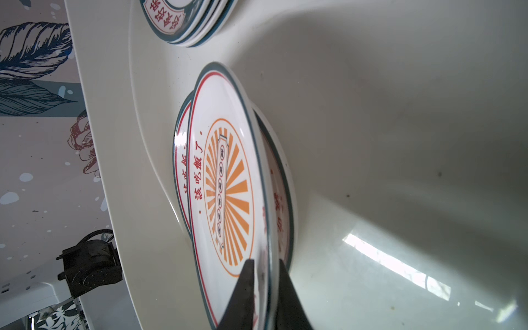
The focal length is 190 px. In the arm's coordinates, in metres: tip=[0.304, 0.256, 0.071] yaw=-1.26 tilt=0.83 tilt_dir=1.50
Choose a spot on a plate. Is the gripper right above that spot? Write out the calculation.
Plate: pixel (231, 211)
Spot straight below the gripper: (295, 241)
Offset right in the picture ≈ -0.049 m
Offset up in the picture ≈ 0.007 m
Picture right, in the arm's axes = (cos(yaw), sin(yaw)) = (cos(-1.26), sin(-1.26)) = (0.306, -0.952)
Picture up, in the arm's axes = (-sin(yaw), cos(yaw)) = (0.952, 0.306)
Move = offset right · picture right + offset up · picture up = -0.049 · (0.306, -0.952) + 0.007 · (0.952, 0.306) = (-0.008, 0.049) m
Goal = tip + move = (0.304, 0.256) + (-0.008, 0.049) = (0.296, 0.305) m
Distance to move = √((-0.008)² + 0.049²) = 0.050 m
Lined up (within 0.02 m)? 0.050 ≥ 0.02, so no
